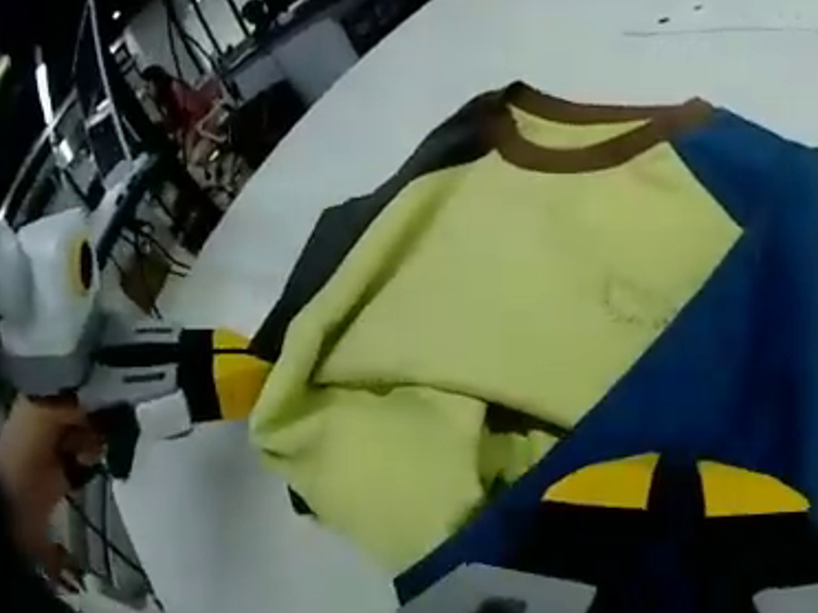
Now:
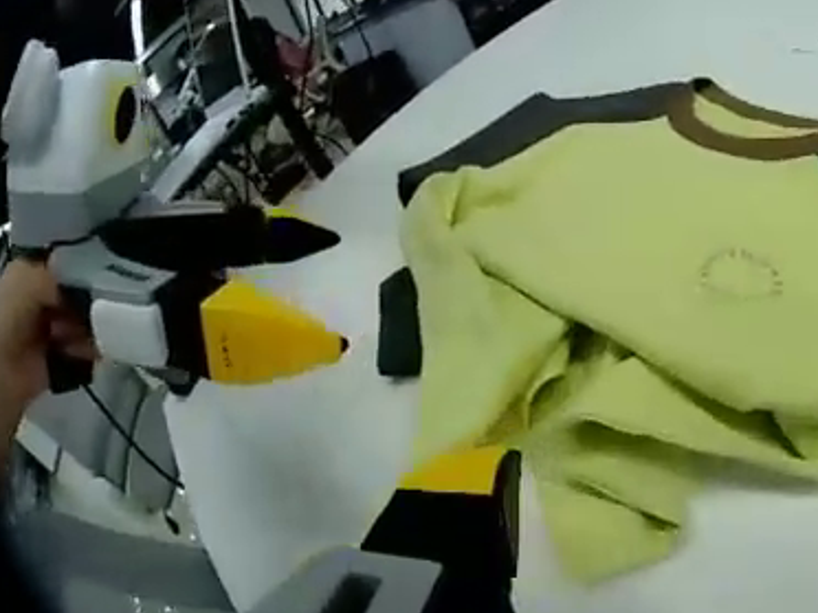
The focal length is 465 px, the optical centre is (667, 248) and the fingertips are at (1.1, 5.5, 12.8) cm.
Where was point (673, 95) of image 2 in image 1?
[493, 117]
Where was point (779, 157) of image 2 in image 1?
[619, 160]
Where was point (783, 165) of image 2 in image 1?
[626, 169]
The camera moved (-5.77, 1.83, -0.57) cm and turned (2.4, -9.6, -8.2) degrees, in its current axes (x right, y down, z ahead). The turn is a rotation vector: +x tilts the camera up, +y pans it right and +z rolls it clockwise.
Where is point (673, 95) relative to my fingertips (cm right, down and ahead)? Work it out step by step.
Same point in image 1: (493, 117)
Lens distortion: too large to triangulate
Depth by eye ≈ 33.4 cm
Right of the camera ≈ 0.5 cm
Down from the camera ≈ -11.5 cm
From the fingertips = (right, down, depth) − fingertips = (0.5, -11.5, 33.4) − (1.1, 5.5, 12.8) = (-0.6, -17.0, 20.6) cm
Would closing now pinch that exact spot? no
